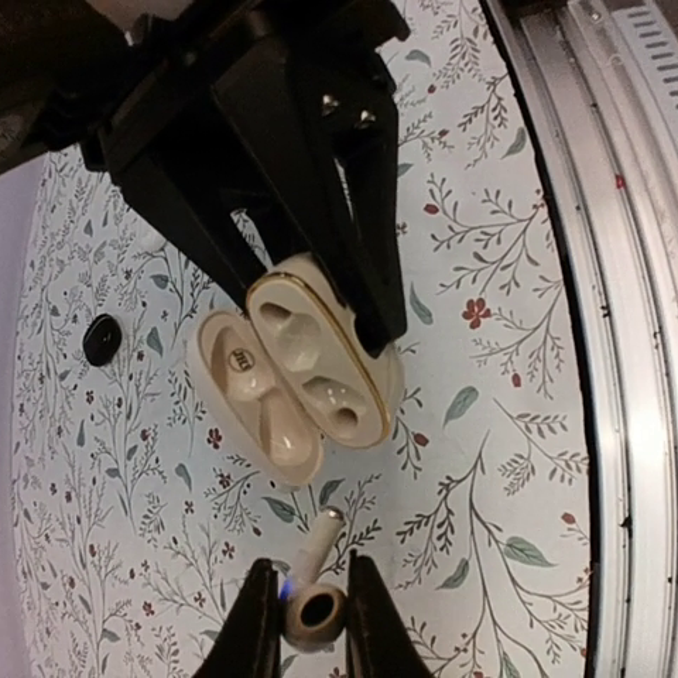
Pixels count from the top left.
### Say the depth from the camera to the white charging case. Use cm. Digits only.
12.4

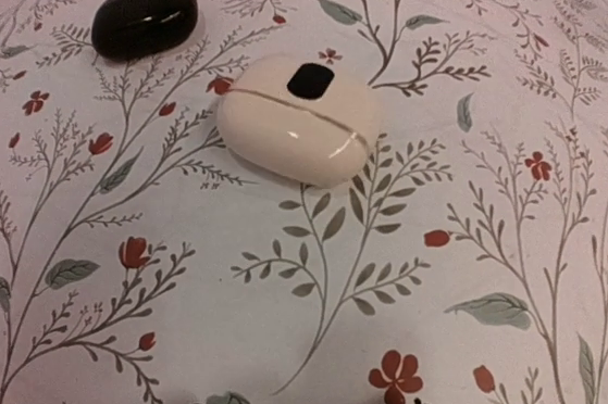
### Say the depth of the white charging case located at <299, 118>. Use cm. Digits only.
11.0

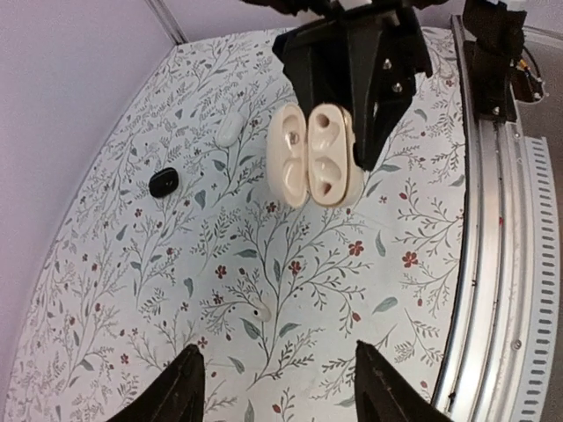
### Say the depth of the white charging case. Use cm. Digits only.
14.8

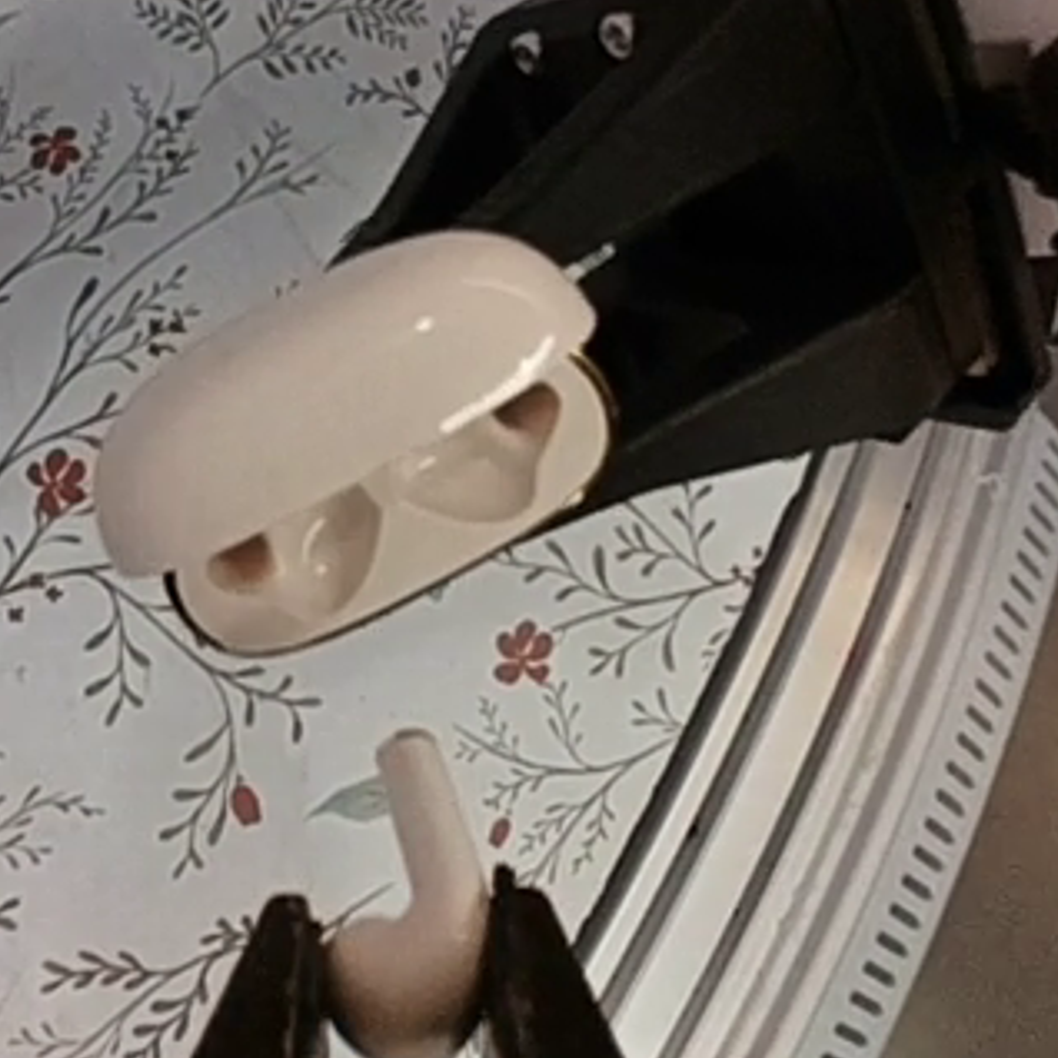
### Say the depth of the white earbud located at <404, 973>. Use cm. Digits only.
7.7

